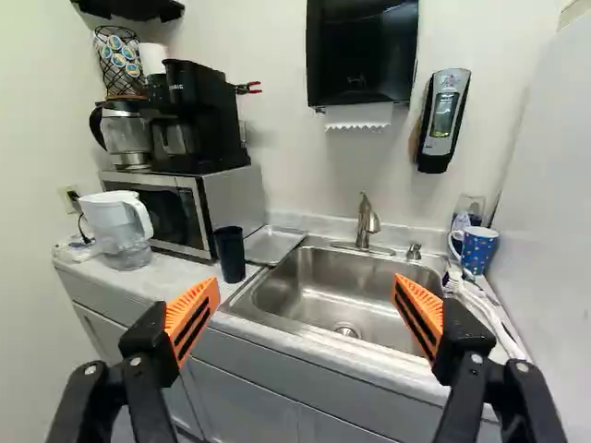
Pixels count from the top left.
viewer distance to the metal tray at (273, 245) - 38 inches.
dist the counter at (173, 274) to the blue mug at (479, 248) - 40 inches.
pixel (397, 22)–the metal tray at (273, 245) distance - 32 inches.
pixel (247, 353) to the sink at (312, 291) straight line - 17 inches.
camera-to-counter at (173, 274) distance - 30 inches.
